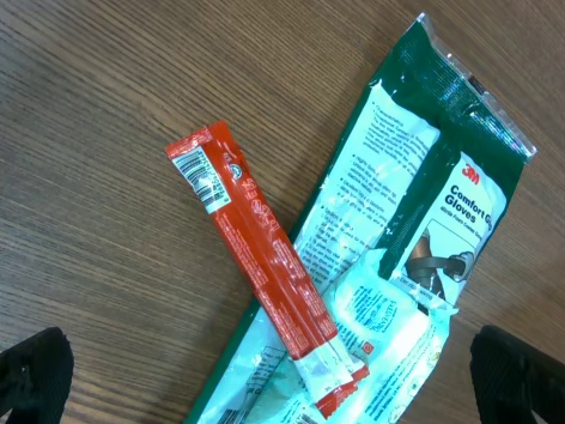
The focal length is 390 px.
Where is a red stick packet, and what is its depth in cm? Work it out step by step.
Pixel: (207, 158)
Edge pixels: (193, 132), (348, 394)
Size in the image = sqrt((348 - 193)^2 + (394 - 132)^2) = 304 px
Actual size: about 15.1 cm
Distance = focal length * actual size / size in the image = 390 * 15.1 / 304 = 19.4 cm
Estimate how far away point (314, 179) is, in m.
0.221
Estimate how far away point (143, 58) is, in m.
0.182
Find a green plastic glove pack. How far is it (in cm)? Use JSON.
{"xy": [401, 216], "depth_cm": 23.0}
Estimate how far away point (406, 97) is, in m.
0.227
